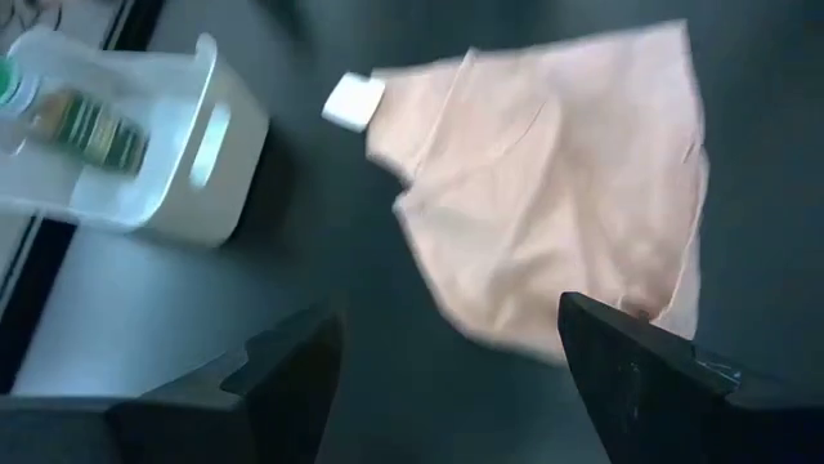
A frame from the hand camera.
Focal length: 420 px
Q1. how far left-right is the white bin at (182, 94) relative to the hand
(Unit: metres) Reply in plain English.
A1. It comes to 0.214m to the left.

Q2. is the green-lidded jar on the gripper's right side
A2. nope

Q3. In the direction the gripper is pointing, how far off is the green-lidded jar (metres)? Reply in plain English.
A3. Something like 0.215m.

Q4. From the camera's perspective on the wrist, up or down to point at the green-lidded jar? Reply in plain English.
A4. Move up in the image.

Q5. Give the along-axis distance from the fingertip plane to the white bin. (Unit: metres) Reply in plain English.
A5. 0.283m forward.

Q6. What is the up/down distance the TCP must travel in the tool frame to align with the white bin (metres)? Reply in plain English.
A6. I'd say 0.048m up.

